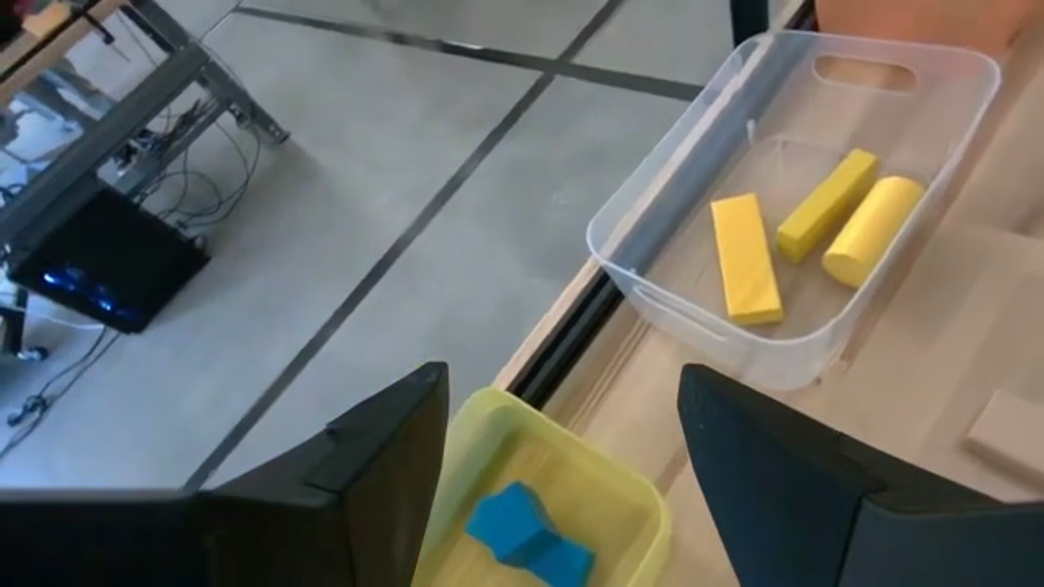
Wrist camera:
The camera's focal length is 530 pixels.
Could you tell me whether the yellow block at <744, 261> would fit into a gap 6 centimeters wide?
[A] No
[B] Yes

B

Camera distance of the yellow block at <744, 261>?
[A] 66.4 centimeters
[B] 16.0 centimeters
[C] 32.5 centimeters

C

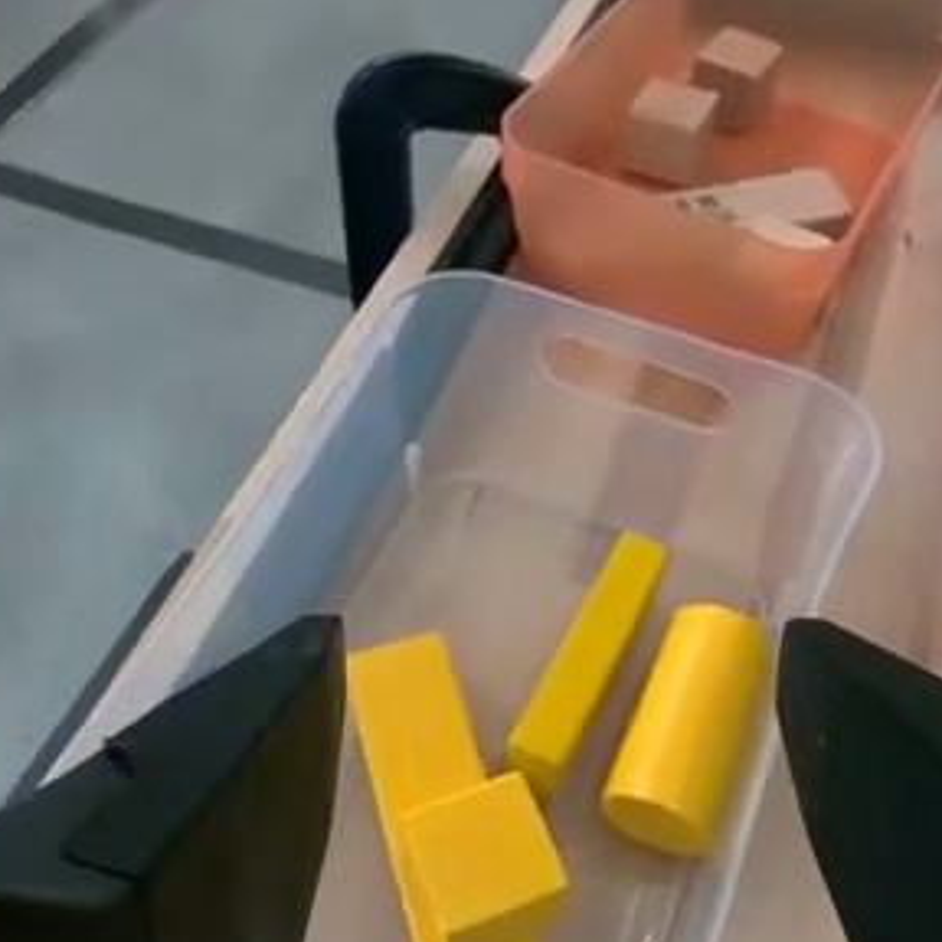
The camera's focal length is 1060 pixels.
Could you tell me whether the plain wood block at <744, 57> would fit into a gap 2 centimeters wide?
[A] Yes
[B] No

B

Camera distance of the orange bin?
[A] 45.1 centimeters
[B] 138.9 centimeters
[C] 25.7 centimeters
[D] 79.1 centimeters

A

